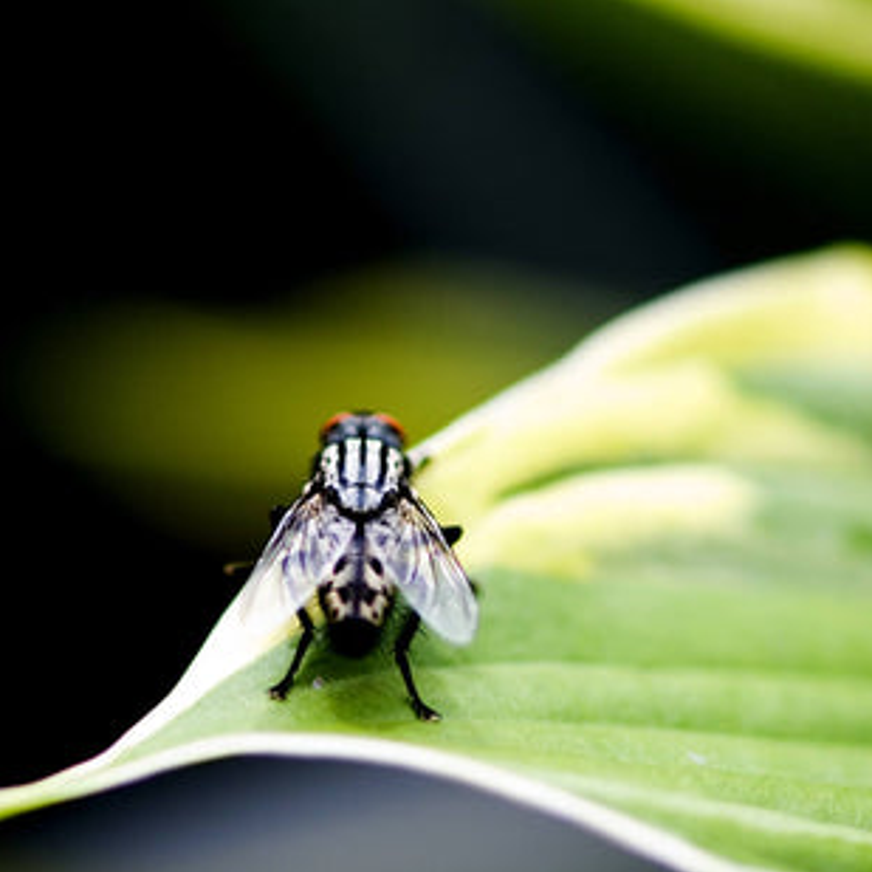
> Width across the fly, please. I need it in inches. Leave out the unit.
0.3
> How long is the fly in actual size (inches)? Leave out the unit.
0.5
> Give me the range from the camera to the fly. I need it in inches. Leave out the unit.
3.5
